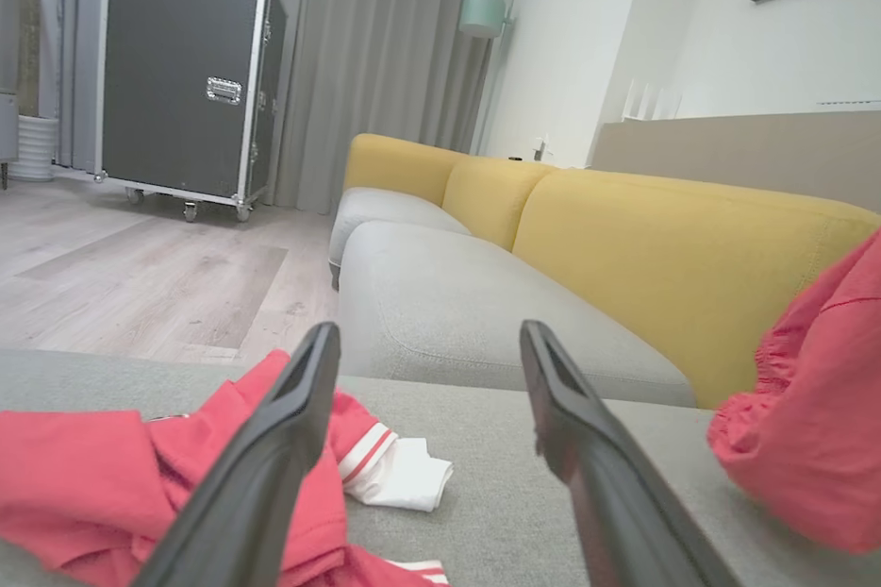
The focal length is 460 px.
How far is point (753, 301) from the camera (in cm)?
74.6
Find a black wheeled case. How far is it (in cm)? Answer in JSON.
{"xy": [181, 72], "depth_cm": 216.7}
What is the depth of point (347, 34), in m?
3.225
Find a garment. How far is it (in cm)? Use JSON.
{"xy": [869, 393], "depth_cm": 25.7}
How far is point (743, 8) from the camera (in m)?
1.532
